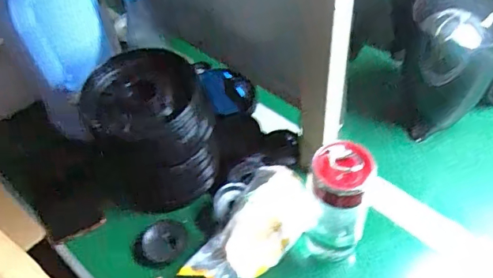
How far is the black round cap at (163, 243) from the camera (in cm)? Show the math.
Endpoints: (132, 244), (186, 244)
Real size ≈ 7.0 cm
Size in the image = 186 - 132 = 54 px
Focal length ≈ 470 px
Distance from the camera = focal length · real size / size in the image = 470 · 7.0 / 54 = 60.9 cm
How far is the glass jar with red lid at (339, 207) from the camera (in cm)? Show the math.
Endpoints: (349, 141), (323, 259)
Real size ≈ 14.1 cm
Size in the image = √((349 - 323)² + (259 - 141)²) = 121 px
Distance from the camera = focal length · real size / size in the image = 470 · 14.1 / 121 = 54.8 cm
